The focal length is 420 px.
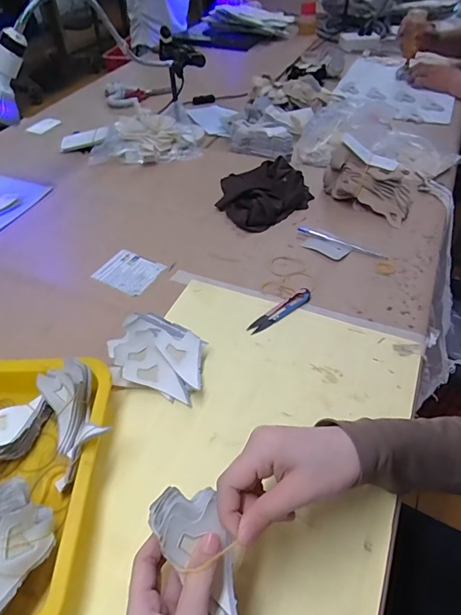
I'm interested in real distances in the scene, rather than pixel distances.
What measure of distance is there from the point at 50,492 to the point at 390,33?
181.1 cm

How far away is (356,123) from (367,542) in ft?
2.559

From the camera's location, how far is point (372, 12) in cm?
163.0

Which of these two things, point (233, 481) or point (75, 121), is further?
point (75, 121)

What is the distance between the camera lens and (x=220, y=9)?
4.563 feet

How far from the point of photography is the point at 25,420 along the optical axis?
420 millimetres

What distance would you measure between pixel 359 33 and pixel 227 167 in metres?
1.050

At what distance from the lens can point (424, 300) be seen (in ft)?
1.811

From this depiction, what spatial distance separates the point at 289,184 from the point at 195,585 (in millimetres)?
601

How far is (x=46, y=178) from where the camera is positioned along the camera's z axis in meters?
0.813

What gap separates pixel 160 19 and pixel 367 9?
31.29 inches

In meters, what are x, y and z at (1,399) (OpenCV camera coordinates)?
(-0.255, 0.102, 0.465)

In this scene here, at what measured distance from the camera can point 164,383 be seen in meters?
0.467

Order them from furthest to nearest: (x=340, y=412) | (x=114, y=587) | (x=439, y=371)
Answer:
(x=439, y=371), (x=340, y=412), (x=114, y=587)

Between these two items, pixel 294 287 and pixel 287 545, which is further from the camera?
pixel 294 287

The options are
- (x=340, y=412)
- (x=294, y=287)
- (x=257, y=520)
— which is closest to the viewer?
(x=257, y=520)

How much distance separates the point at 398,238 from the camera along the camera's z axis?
0.643 meters

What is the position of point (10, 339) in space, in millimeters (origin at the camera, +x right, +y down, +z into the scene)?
(-280, 40, 531)

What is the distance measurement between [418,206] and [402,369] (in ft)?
1.125

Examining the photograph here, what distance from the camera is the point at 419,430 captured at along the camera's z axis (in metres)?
0.341

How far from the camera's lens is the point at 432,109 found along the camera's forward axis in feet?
3.512

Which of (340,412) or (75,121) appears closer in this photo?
(340,412)

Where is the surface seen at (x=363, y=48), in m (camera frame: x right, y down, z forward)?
(0.447, -0.869, 1.395)
